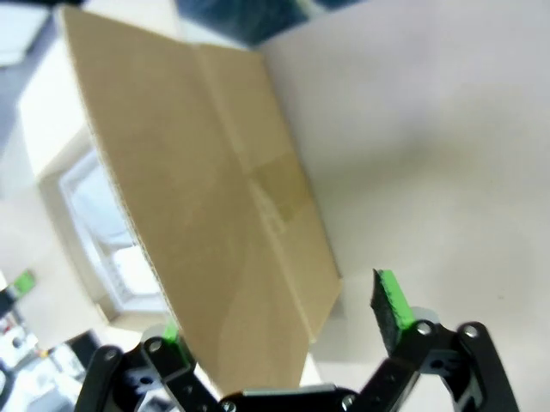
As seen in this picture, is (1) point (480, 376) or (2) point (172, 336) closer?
(1) point (480, 376)

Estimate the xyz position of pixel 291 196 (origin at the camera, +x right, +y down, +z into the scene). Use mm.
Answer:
(13, -15, 260)

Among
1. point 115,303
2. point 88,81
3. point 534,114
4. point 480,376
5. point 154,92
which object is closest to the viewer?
point 480,376

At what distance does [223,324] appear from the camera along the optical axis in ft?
0.477

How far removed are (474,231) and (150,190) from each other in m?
0.272

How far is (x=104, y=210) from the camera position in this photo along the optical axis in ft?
1.240

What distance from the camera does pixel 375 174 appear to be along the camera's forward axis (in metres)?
0.279

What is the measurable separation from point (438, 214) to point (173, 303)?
243 mm

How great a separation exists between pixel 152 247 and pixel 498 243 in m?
0.290

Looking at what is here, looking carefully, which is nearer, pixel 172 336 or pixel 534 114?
pixel 172 336

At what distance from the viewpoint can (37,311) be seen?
36.5cm

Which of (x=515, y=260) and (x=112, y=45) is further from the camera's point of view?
(x=515, y=260)

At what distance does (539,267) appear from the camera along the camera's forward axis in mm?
229

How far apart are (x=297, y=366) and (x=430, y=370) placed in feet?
0.428

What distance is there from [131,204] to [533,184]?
0.304m

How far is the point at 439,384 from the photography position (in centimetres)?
32.3

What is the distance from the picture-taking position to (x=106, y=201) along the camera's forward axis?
36.9cm

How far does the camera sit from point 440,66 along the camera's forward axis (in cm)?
21.9

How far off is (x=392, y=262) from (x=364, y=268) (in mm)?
30

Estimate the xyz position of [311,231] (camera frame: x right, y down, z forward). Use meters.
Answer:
(0.033, 0.016, 0.288)

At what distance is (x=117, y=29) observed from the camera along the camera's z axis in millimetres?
118

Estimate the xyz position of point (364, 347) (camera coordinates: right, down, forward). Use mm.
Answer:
(110, 164, 353)

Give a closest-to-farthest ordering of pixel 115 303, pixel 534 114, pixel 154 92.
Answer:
pixel 154 92 → pixel 534 114 → pixel 115 303
